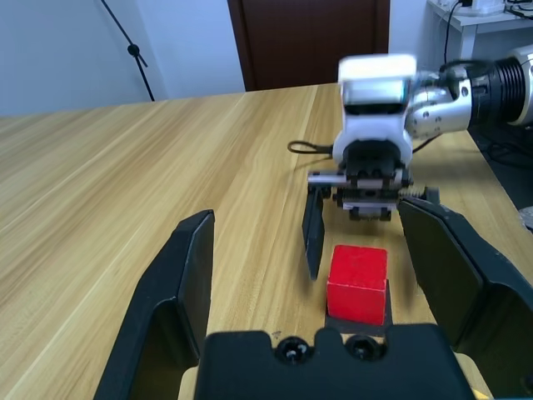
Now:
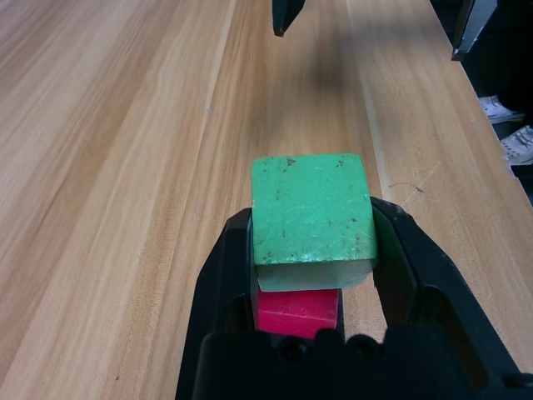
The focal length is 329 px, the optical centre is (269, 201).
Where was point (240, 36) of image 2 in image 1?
[312, 137]
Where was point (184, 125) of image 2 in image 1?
[273, 191]
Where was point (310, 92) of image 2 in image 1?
hidden
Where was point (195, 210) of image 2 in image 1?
[282, 242]
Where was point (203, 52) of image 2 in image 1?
[286, 146]
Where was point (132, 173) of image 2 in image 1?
[236, 218]
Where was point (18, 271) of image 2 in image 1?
hidden
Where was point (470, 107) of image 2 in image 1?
[490, 184]
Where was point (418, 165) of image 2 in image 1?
hidden
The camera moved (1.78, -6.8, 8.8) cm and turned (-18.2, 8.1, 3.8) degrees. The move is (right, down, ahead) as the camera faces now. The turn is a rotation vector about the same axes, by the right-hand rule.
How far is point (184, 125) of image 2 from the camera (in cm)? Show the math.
In image 1: (273, 191)
Lens distortion: small
Corrected for the turn = (273, 191) rotated by (18.2, -8.1, -3.8) degrees = (220, 82)
Disparity in y = 82 - 125 = -43 px
Pixels from centre = 82 - 201 = -119 px
Depth = (focal length * move down - pixels from centre * move ahead) / disparity = (329 * (-6.8) - (-119) * 8.8) / (-43) = (-2237.2 - (-1047.2)) / (-43) = -1190 / (-43) = 27.7 cm
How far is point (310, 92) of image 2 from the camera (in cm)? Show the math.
In image 1: hidden, so can't triangulate
Depth: about 28.8 cm
